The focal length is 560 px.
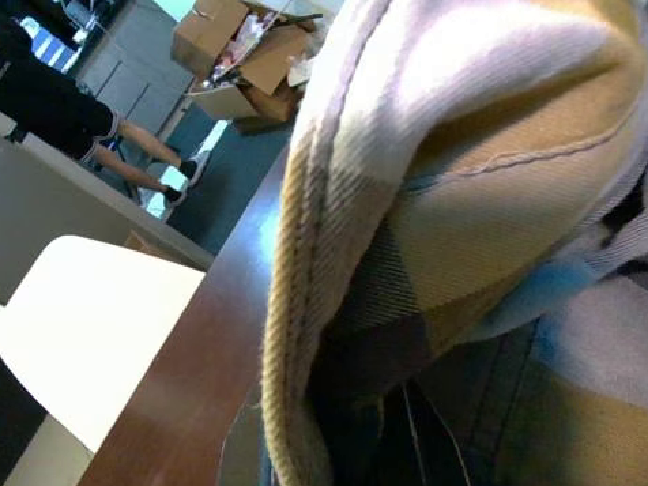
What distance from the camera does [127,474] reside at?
0.47 m

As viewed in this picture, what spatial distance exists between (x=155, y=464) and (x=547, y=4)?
1.531 ft

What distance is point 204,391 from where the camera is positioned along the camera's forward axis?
1.499ft

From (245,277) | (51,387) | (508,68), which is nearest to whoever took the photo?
(508,68)

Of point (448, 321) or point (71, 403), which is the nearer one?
point (448, 321)

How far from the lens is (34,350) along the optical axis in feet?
3.32

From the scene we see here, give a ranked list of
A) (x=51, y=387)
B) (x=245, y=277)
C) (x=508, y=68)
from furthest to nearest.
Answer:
(x=51, y=387), (x=245, y=277), (x=508, y=68)

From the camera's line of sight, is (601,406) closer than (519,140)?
No

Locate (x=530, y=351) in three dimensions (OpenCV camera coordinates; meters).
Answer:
(0.039, 0.021, 0.108)

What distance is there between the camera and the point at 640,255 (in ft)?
0.30

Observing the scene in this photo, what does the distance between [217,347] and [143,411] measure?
0.350 ft

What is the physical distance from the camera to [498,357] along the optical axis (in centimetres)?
10.6

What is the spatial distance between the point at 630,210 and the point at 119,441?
52.8cm

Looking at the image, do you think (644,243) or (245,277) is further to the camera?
(245,277)

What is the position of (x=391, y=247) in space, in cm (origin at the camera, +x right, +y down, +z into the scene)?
(0.7, 0.0, 6.1)

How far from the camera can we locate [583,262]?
0.09 m

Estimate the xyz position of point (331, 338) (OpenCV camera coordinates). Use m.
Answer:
(0.001, 0.011, 0.062)

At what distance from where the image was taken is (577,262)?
0.09 metres

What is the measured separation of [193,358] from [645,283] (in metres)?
0.44

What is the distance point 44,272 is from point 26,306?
0.235 ft

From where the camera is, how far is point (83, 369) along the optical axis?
1.04 meters

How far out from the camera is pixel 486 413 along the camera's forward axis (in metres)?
0.10

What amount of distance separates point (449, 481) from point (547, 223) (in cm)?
3.2
